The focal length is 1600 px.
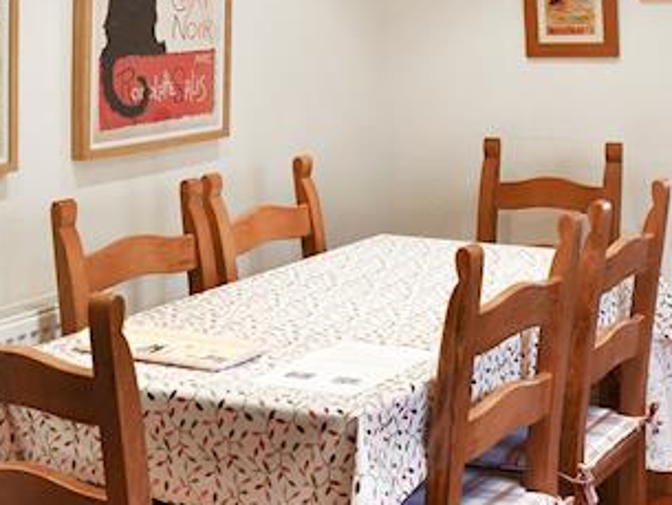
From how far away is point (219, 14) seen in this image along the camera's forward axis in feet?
13.1

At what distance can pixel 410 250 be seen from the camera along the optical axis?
4.04 metres

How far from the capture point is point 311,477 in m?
2.64

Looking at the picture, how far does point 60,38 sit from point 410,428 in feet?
4.41

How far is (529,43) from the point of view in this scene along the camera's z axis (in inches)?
179

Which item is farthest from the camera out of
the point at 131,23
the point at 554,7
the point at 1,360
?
the point at 554,7

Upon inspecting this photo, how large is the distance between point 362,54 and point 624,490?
1.66m

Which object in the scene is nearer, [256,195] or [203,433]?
[203,433]

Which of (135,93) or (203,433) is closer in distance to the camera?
(203,433)

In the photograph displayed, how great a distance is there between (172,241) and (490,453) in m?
0.88

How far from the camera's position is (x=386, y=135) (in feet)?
15.8

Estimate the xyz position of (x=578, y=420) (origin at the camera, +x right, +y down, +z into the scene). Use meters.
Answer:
(0.49, 0.34, 3.22)

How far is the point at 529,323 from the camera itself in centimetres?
288

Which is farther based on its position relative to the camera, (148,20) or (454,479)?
(148,20)

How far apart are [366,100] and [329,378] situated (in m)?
2.04

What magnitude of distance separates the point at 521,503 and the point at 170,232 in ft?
4.24

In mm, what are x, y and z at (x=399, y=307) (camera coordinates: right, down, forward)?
(135, 116, 3387)

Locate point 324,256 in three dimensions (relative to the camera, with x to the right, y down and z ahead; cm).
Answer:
(-3, 1, 399)

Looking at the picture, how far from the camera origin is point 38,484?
2.54 meters

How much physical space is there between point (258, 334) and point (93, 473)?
0.46 m

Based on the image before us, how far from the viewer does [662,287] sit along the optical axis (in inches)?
153

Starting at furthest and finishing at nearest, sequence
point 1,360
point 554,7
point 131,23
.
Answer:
1. point 554,7
2. point 131,23
3. point 1,360

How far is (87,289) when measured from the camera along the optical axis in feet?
11.1
